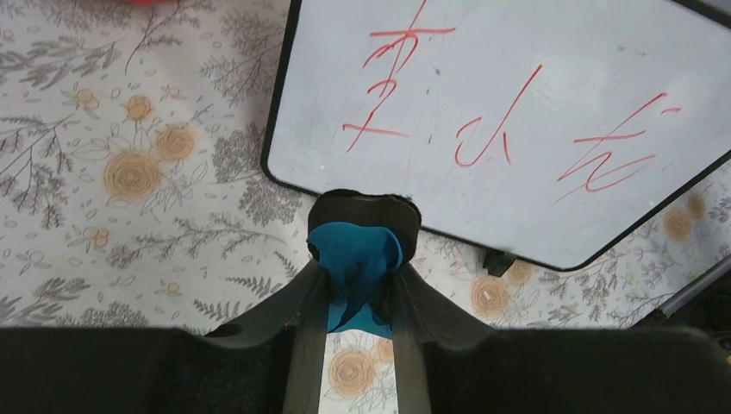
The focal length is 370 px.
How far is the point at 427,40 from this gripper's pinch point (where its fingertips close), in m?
0.136

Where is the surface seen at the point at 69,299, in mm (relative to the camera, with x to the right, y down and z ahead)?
(-215, 65, 265)

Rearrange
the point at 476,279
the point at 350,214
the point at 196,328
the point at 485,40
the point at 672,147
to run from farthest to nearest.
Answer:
the point at 476,279 → the point at 196,328 → the point at 672,147 → the point at 485,40 → the point at 350,214

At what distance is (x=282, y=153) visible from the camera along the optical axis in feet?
0.901

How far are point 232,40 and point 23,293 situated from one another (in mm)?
248

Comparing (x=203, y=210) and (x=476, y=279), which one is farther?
(x=476, y=279)

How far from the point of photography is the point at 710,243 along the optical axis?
434mm

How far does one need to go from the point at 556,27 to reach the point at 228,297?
28.7 centimetres

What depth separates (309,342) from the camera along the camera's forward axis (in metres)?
0.085

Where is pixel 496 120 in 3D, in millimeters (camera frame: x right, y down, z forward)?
(84, -58, 240)

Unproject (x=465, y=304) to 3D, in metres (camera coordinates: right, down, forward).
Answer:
(0.091, 0.088, 0.343)

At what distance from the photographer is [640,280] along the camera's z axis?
0.400 meters

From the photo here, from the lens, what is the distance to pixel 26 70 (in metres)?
0.276

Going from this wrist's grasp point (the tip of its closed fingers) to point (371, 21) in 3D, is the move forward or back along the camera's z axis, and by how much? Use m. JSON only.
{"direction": "forward", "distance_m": 0.056}

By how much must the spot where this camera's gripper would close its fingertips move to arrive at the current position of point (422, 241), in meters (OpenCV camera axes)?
(0.054, 0.010, 0.191)

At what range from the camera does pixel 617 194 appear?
274mm

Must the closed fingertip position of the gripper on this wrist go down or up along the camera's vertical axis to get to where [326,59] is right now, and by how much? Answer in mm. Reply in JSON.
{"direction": "up", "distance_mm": 110}

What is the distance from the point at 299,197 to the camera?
0.317 meters

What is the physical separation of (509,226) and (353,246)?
0.224 m

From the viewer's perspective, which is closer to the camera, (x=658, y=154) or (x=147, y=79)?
(x=658, y=154)

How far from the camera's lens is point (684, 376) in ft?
0.102

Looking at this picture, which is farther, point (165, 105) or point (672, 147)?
point (165, 105)

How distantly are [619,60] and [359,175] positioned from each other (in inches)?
6.96

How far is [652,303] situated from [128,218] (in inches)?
20.41

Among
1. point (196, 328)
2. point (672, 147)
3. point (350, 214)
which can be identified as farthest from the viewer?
point (196, 328)

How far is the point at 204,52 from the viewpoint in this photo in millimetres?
311

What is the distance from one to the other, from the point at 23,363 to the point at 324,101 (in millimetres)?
226
